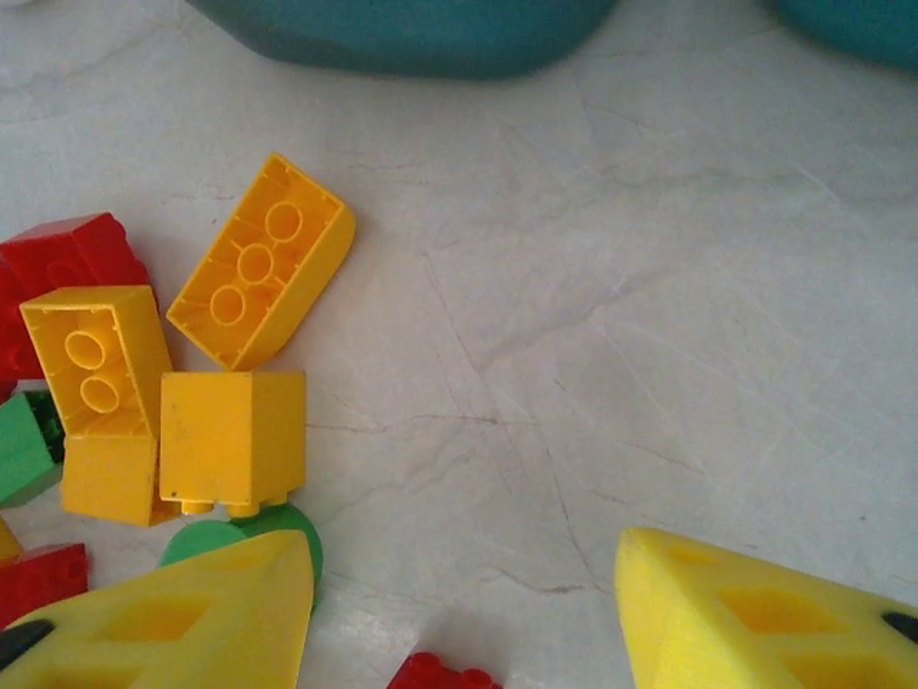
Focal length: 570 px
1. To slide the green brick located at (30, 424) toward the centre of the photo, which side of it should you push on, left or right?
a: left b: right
a
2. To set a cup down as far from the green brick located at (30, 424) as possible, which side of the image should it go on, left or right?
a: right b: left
a
